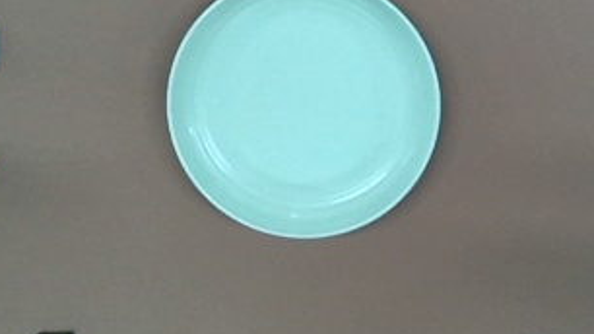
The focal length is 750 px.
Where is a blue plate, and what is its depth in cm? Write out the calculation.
Position in the image: (303, 88)
Edge pixels: (167, 104), (439, 104)
Size in the image = 439 − 167 = 272 px
Real size ≈ 19.8 cm
Depth = focal length × real size ÷ size in the image = 750 × 19.8 ÷ 272 = 54.6 cm
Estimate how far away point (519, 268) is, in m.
0.59
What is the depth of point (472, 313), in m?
0.60
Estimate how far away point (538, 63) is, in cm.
56.4
